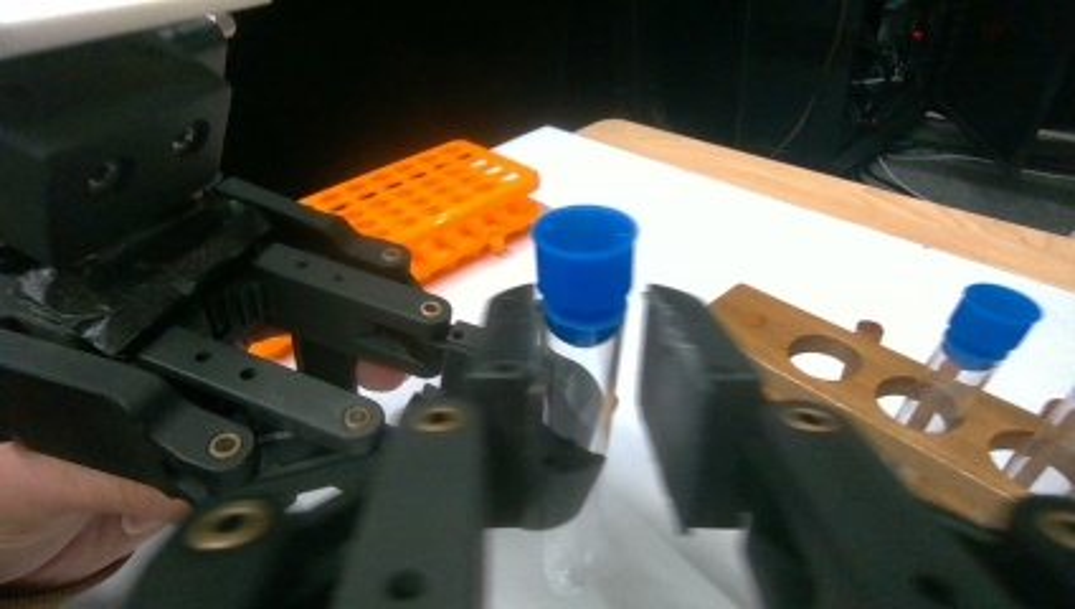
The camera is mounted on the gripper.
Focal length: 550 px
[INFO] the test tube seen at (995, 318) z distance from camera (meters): 0.13
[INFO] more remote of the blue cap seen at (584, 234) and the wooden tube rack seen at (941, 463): wooden tube rack
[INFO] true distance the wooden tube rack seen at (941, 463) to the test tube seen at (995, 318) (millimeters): 42
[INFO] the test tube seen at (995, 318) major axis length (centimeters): 5
